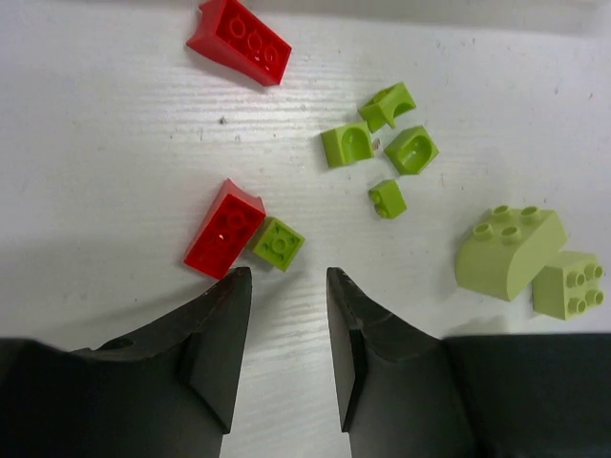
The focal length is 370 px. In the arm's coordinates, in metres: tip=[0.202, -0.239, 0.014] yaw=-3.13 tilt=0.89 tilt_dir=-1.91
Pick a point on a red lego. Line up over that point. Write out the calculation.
Red lego: pixel (232, 37)
Spot straight below the gripper: (283, 270)
Offset right in the image ≈ -0.024 m
Offset up in the image ≈ 0.085 m
Image right, in the arm's axes = (cos(yaw), sin(yaw)) = (cos(-3.13), sin(-3.13)) = (-1.000, -0.012)
Image up, in the arm's axes = (-sin(yaw), cos(yaw)) = (0.012, -1.000)
Move = offset right × image right + offset up × image up = -0.024 × (-1.000, -0.012) + 0.085 × (0.012, -1.000) = (0.025, -0.085) m
New position = tip + move = (0.202, -0.239) + (0.025, -0.085) = (0.227, -0.324) m
Length of the move = √(0.025² + (-0.085)²) = 0.089 m
Lined up before moving (within 0.02 m)? 0.089 ≥ 0.02, so no
